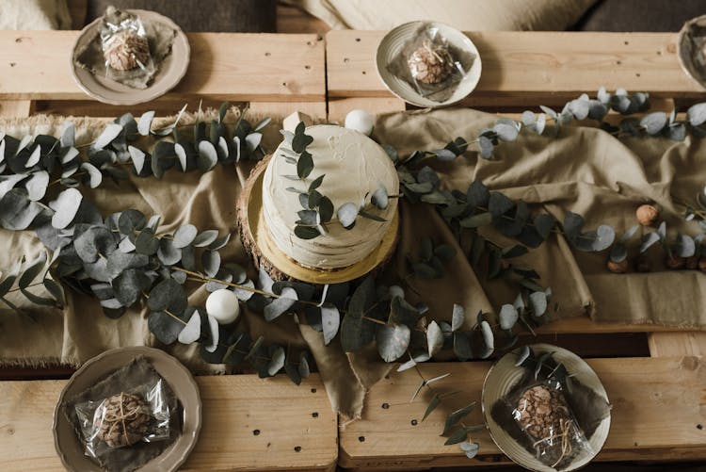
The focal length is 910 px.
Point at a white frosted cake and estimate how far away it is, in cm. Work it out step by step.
Pixel: (340, 187)
Endpoints: (296, 262), (362, 136)
Size in pixels = sqrt((362 - 296)**2 + (262 - 136)**2) = 142 px
Real size ~ 20.8 cm
Depth = focal length * real size / size in pixels = 910 * 20.8 / 142 = 133.3 cm
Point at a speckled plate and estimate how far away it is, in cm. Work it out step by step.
Pixel: (125, 91)
Endpoints: (75, 80), (189, 55)
Size in pixels = sqrt((189 - 75)**2 + (80 - 55)**2) = 117 px
Real size ~ 20.7 cm
Depth = focal length * real size / size in pixels = 910 * 20.7 / 117 = 161.0 cm
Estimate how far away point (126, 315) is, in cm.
145.9
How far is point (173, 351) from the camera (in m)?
1.445
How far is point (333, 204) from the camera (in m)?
1.298
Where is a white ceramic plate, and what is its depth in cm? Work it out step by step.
Pixel: (403, 86)
Endpoints: (376, 56), (479, 72)
Size in pixels = sqrt((479 - 376)**2 + (72 - 56)**2) = 104 px
Real size ~ 19.4 cm
Depth = focal length * real size / size in pixels = 910 * 19.4 / 104 = 169.8 cm
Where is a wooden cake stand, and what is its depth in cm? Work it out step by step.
Pixel: (282, 260)
Endpoints: (237, 213), (378, 269)
Size in pixels = sqrt((378 - 237)**2 + (269 - 213)**2) = 152 px
Real size ~ 24.2 cm
Depth = focal length * real size / size in pixels = 910 * 24.2 / 152 = 144.9 cm
